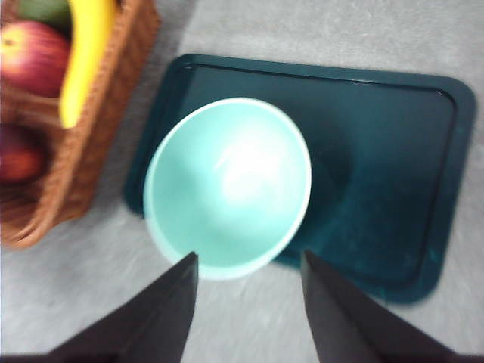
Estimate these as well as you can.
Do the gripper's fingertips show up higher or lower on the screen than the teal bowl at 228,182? In the 2D image, the gripper's fingertips appear lower than the teal bowl at 228,182.
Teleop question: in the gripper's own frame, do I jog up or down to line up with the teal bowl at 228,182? You'd move down.
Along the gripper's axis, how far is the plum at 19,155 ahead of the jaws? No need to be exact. It's 21 cm.
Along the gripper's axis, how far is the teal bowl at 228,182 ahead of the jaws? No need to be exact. It's 16 cm.
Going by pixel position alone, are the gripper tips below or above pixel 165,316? The gripper tips appear above pixel 165,316 in the picture.
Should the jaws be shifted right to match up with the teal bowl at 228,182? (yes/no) no
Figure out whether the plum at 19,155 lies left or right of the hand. Easy: left.
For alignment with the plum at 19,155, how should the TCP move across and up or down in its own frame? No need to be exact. It's 22 cm to the left and 2 cm down.
